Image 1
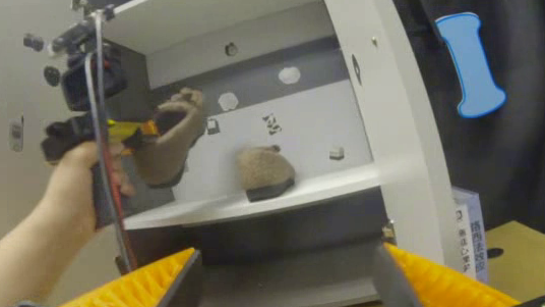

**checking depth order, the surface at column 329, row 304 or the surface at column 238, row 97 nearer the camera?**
the surface at column 329, row 304

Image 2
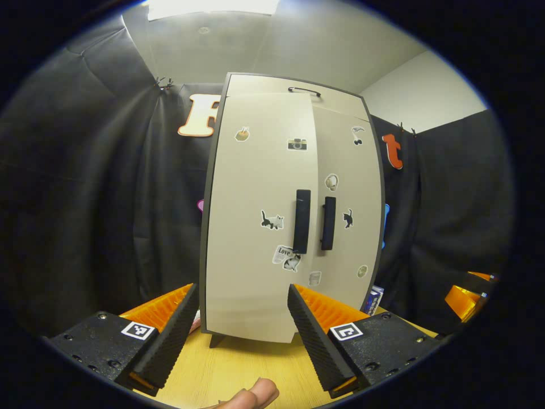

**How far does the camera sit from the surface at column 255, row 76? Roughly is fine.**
~49 cm

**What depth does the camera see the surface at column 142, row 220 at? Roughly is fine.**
~63 cm

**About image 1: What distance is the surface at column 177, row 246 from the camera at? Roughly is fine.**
~74 cm

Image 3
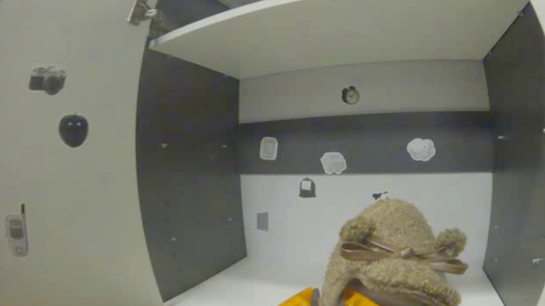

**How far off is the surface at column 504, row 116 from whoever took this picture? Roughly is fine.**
~30 cm

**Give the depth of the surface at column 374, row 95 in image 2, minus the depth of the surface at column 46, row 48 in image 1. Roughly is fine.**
101 cm

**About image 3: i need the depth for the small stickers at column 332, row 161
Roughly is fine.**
~51 cm

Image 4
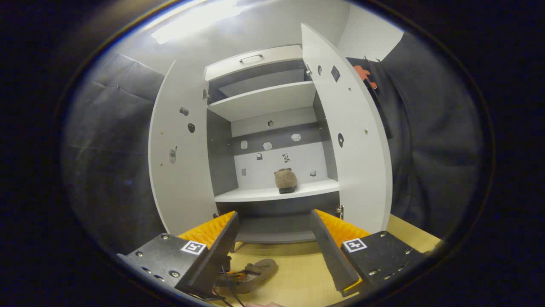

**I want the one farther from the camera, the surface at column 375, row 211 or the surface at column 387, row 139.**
the surface at column 387, row 139

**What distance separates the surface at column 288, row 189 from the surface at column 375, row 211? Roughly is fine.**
~30 cm

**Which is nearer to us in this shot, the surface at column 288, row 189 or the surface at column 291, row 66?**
the surface at column 288, row 189

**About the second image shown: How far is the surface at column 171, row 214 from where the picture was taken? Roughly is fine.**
~72 cm

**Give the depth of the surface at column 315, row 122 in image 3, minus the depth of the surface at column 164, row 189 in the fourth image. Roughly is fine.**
27 cm

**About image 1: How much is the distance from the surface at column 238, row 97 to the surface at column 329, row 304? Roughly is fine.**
~56 cm

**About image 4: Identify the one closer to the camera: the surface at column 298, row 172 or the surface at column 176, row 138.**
the surface at column 176, row 138

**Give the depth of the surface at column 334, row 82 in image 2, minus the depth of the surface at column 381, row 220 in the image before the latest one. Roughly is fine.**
141 cm

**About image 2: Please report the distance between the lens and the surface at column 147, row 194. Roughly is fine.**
~66 cm

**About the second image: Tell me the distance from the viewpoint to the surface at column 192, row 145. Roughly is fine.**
~74 cm

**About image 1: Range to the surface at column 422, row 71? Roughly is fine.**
~75 cm

